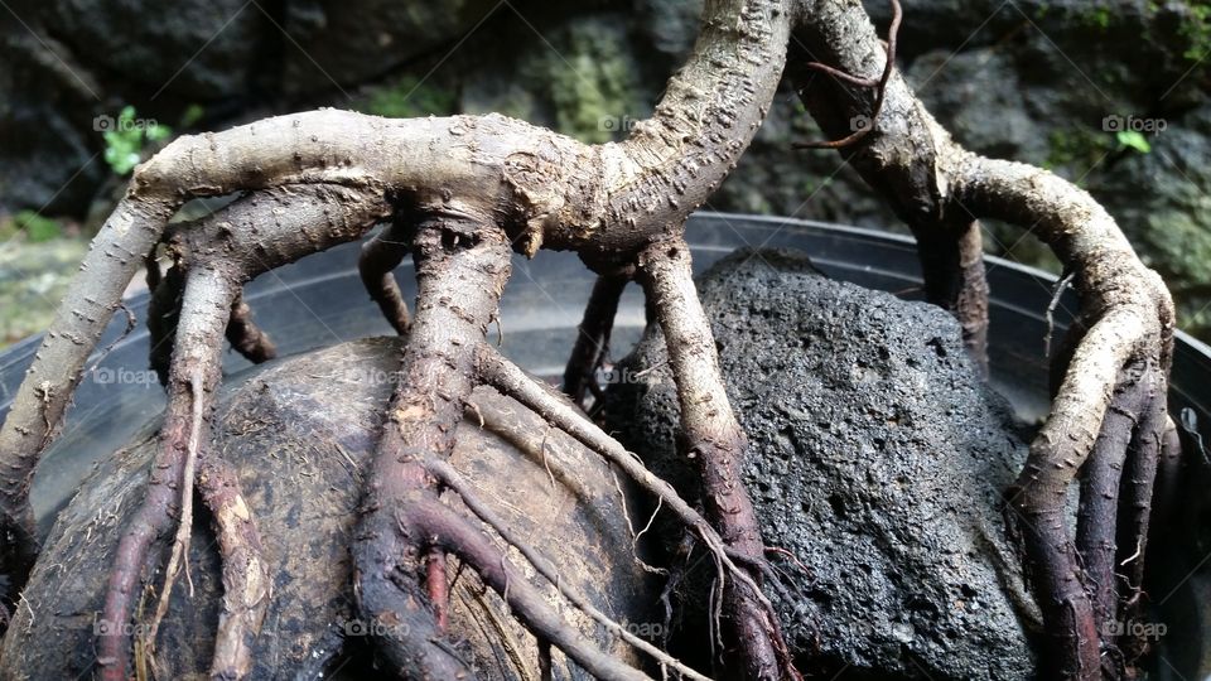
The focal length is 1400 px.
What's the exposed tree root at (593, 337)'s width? 12 mm
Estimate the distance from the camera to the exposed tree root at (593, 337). 498 mm
